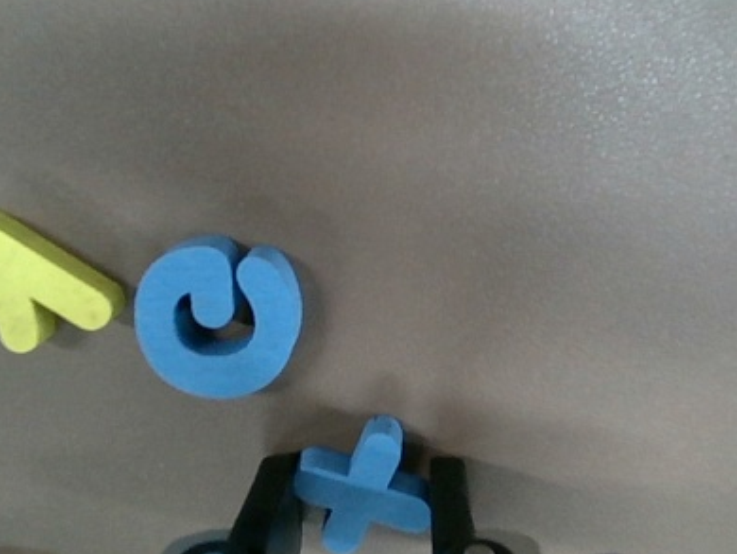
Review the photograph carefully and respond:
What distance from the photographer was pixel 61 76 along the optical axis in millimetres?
138

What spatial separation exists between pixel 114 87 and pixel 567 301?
0.316 ft

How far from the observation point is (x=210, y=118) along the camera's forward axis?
139mm

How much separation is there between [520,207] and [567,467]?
57 millimetres

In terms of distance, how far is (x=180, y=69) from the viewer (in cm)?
13.6

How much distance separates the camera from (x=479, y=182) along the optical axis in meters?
0.138

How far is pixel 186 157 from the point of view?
0.141 m

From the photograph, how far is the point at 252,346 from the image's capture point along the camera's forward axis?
0.473ft

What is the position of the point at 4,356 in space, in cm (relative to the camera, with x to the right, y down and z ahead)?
(-7.5, 1.6, 15.6)

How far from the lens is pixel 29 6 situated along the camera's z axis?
13.5 centimetres

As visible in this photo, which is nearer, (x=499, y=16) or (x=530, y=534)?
(x=499, y=16)

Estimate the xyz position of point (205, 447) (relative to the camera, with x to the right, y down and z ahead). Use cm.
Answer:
(-3.4, 3.6, 15.9)

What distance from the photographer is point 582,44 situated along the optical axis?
0.129 meters

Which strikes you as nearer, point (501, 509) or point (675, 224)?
point (675, 224)

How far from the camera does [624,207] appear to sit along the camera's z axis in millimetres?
137

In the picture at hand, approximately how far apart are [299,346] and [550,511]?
0.064 metres

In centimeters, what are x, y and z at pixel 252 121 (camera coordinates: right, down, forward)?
(-2.2, -2.9, 13.8)

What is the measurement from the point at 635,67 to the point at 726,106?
0.74 inches

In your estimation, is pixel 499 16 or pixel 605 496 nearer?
pixel 499 16

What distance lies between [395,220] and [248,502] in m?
0.061
